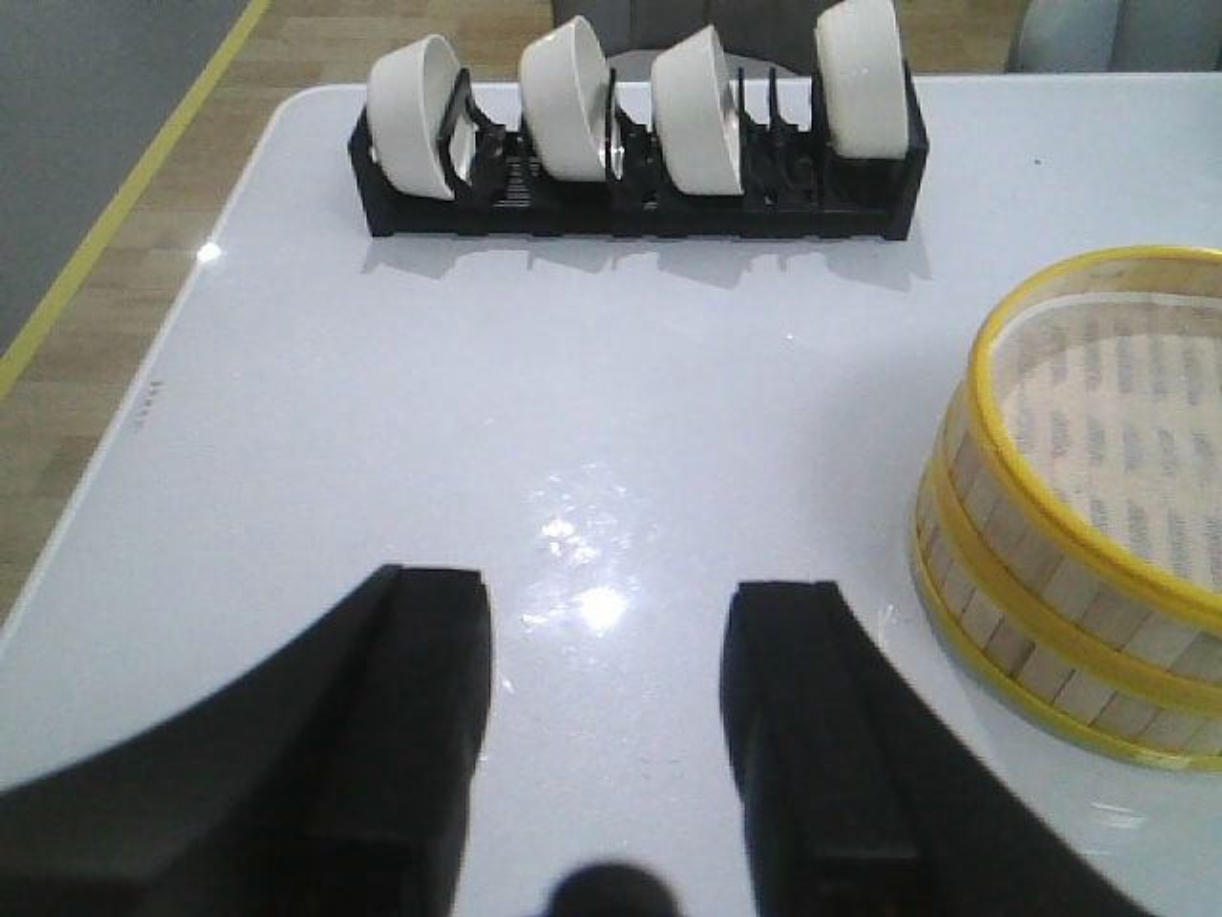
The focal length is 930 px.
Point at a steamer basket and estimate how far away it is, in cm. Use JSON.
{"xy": [1066, 549], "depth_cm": 36.9}
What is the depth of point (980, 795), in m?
0.077
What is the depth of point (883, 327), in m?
0.628
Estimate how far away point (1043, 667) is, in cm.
42.2
